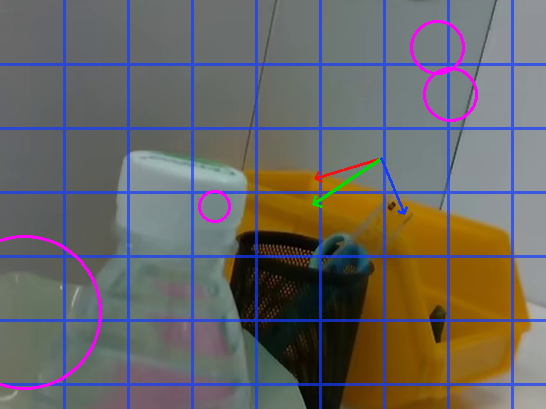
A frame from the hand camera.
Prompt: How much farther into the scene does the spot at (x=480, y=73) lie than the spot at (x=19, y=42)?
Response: 49.0 centimeters

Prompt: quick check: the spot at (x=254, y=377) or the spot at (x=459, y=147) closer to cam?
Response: the spot at (x=254, y=377)

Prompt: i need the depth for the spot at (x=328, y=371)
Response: 43.4 centimeters

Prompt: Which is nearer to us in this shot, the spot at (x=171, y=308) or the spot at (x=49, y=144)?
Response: the spot at (x=171, y=308)

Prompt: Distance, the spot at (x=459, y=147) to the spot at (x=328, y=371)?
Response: 55.8 centimeters

